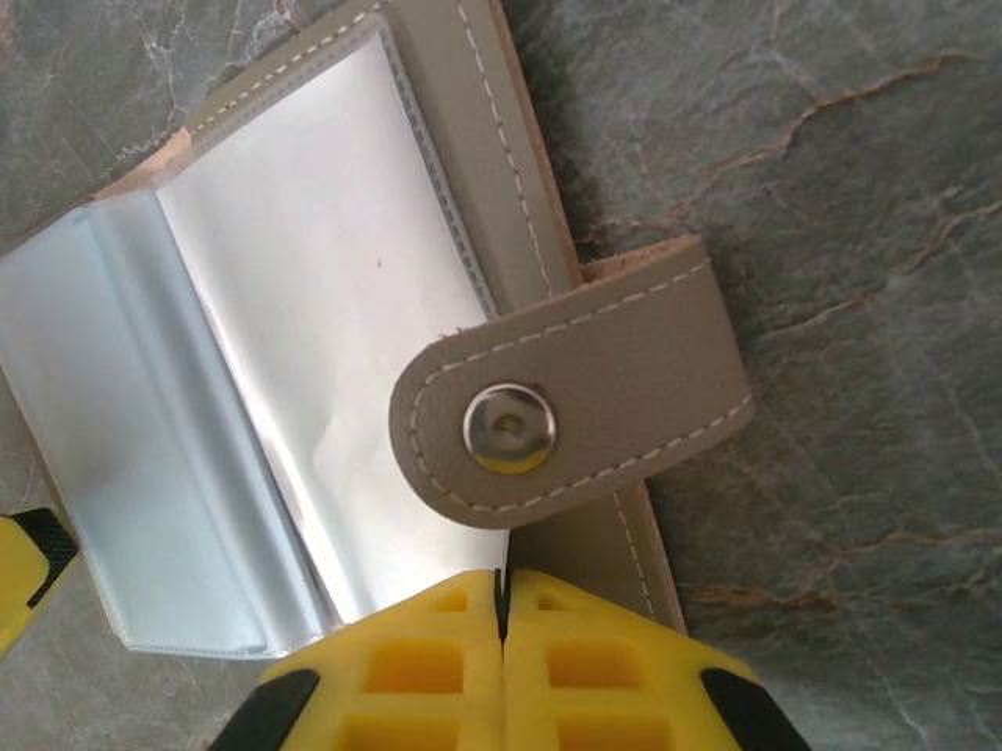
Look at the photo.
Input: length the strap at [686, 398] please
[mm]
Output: ~43 mm
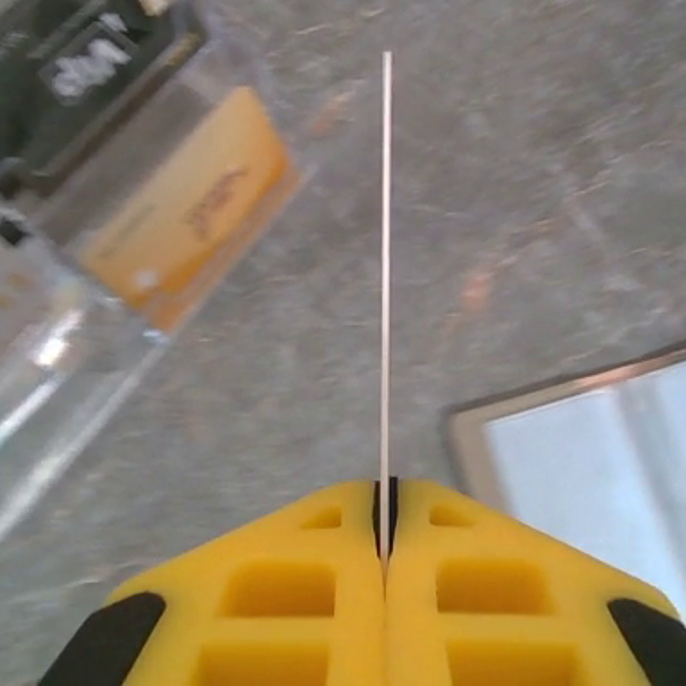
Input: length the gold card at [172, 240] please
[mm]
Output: ~85 mm
